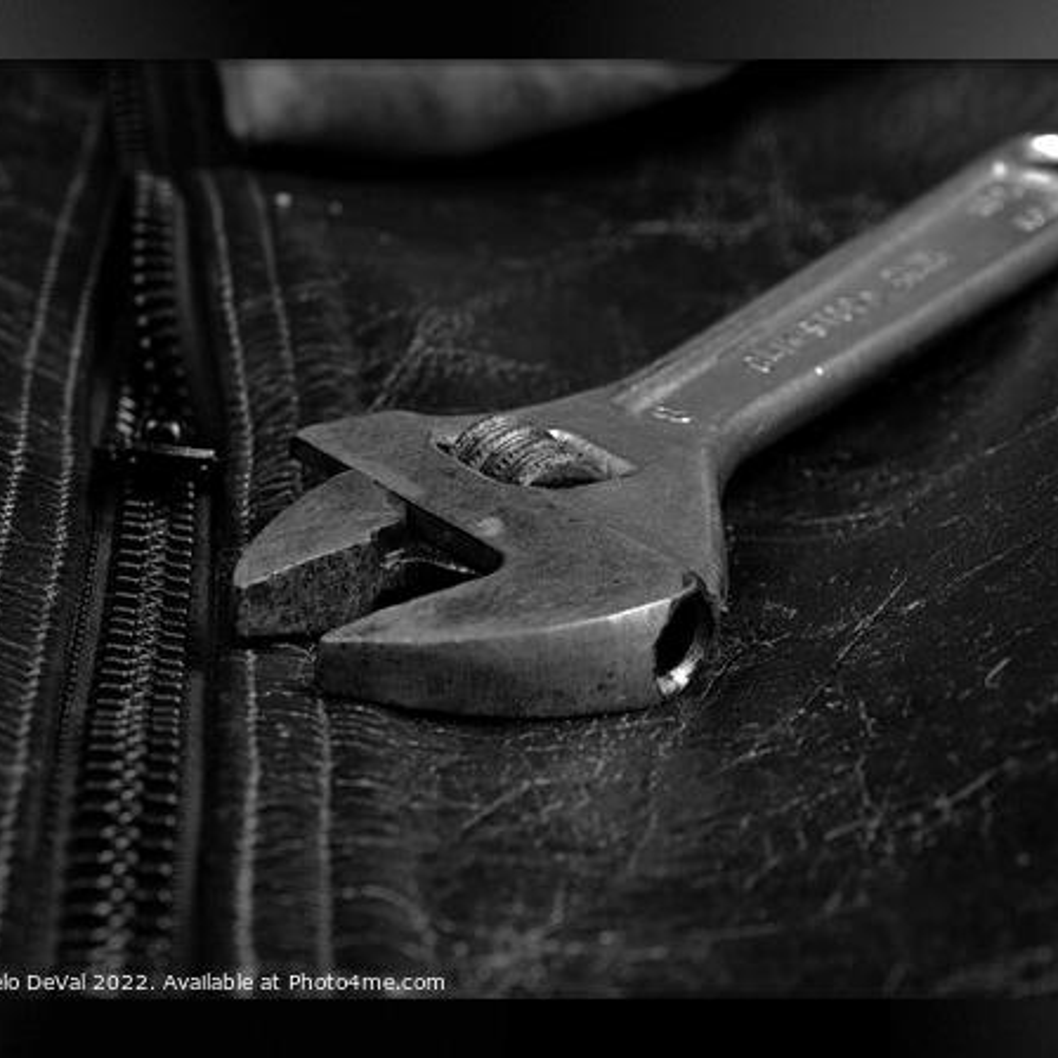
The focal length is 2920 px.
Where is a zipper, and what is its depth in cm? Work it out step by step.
Location: (135, 601)
Endpoints: (121, 983), (135, 76)
Apparent span = sqrt((135 - 121)^2 + (983 - 76)^2) = 907 px
Real span: about 8.9 cm
Distance from the camera = focal length * real span / apparent span = 2920 * 8.9 / 907 = 28.7 cm
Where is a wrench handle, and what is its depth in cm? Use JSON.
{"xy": [891, 289], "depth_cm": 33.8}
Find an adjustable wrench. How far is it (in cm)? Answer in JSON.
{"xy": [638, 466], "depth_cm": 29.9}
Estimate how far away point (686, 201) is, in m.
0.389
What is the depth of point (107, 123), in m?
0.398
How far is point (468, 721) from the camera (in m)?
0.273
